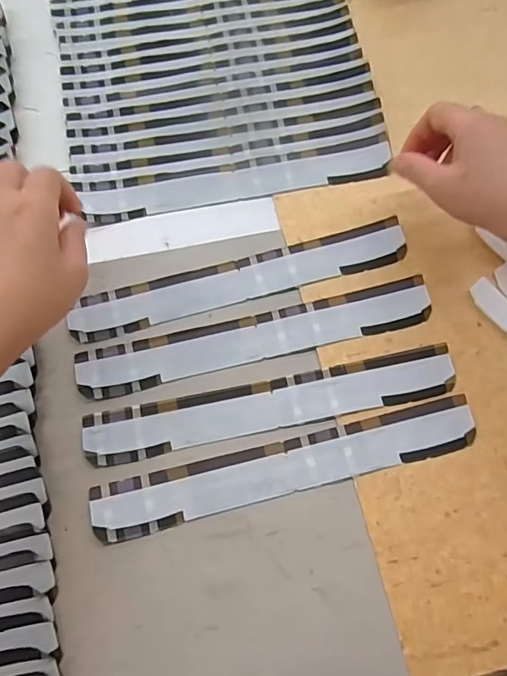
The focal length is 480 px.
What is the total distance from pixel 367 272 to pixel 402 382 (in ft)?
0.291

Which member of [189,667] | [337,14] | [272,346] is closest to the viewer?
[189,667]

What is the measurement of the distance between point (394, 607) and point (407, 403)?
13.0cm

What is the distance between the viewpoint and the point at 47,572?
29.4 centimetres

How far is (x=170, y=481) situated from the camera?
1.056 ft

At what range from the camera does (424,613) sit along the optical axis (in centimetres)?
29.9

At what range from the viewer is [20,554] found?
297 mm

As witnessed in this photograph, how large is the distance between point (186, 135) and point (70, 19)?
0.159m

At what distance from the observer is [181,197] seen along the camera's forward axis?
0.389 meters

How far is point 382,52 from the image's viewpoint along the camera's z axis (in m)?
0.440

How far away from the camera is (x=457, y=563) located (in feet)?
1.016

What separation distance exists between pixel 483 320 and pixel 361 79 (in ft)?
0.757

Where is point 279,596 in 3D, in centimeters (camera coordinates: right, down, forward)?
(1.6, 16.2, 30.2)

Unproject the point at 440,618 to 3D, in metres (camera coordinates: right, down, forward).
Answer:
(0.116, 0.174, 0.299)

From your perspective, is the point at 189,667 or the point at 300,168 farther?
the point at 300,168

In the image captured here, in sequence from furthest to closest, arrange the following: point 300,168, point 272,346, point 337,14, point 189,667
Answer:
point 337,14
point 300,168
point 272,346
point 189,667

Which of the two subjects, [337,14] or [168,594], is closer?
[168,594]

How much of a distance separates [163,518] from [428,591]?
0.573 ft

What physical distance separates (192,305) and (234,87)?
0.200 metres

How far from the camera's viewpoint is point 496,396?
34.4 cm

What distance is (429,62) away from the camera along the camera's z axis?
1.441 feet

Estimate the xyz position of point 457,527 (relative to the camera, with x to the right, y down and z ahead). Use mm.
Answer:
(134, 124, 316)

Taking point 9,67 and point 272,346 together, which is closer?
point 272,346
